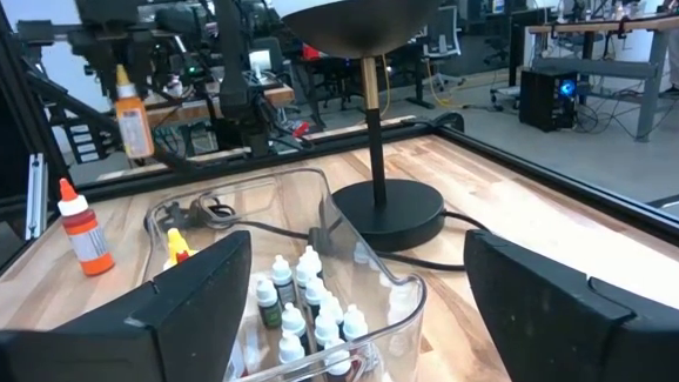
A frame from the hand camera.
the move from the yellow bottle at (129, 106) to the orange-capped bottle at (82, 229) in camera left/right, up/down, forward/back? Answer in centimeters.
Left by 4.2 centimetres, then down by 14.8 centimetres, then back by 2.4 centimetres.
Does the yellow bottle at (129, 106) measure under 7 centimetres across? Reply YES or NO.
YES.
